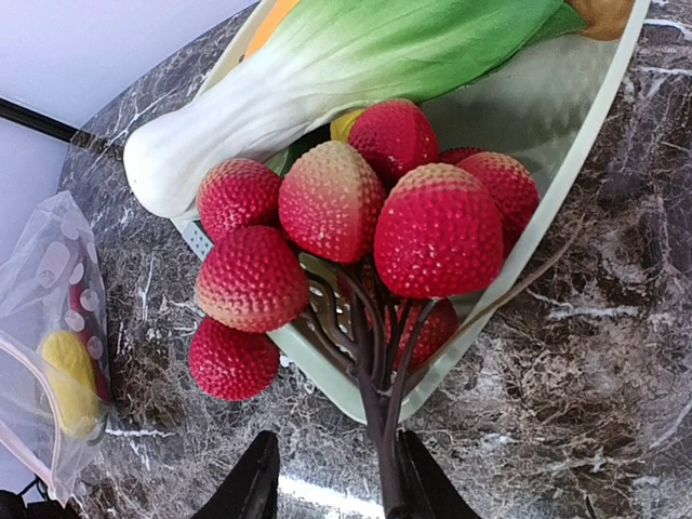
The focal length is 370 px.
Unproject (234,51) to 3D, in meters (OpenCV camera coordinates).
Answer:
(-0.064, -0.132, 0.203)

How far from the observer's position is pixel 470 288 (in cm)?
9.9

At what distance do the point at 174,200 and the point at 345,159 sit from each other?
8.0 centimetres

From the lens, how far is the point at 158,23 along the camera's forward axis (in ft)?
1.33

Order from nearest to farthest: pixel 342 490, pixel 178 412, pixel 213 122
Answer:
pixel 213 122
pixel 342 490
pixel 178 412

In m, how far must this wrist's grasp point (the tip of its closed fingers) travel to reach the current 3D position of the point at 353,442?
0.12

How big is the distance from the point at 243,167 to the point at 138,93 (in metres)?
0.47

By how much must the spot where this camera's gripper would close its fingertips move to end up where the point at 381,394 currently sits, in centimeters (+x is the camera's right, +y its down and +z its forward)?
(1.2, -1.6, 0.2)

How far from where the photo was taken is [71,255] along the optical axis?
33.9cm

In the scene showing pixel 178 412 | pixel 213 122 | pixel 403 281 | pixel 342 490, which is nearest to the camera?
pixel 403 281

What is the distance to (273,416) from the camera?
23.4cm

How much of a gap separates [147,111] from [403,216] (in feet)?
1.53

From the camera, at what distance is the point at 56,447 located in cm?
23.2

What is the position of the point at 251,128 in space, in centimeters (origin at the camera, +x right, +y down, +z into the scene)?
(-3.6, -5.6, 14.8)

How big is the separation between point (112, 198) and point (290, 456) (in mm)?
402

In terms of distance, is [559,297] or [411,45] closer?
[411,45]

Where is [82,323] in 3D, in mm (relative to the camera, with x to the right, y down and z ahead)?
(-274, 69, 333)

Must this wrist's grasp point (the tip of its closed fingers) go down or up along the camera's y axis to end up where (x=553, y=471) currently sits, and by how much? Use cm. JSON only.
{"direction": "down", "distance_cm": 5.4}

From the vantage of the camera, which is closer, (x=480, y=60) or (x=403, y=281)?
(x=403, y=281)

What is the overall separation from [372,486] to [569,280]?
158mm

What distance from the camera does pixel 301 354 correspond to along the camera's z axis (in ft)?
0.43

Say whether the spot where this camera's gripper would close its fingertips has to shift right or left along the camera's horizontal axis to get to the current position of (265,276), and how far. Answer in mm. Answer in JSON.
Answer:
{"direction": "left", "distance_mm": 22}

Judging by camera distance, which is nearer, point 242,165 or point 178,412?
point 242,165

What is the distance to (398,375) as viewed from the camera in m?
0.10

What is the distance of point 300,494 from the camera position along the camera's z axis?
0.697 ft

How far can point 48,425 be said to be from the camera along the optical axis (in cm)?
23.5

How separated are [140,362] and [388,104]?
1.102 ft
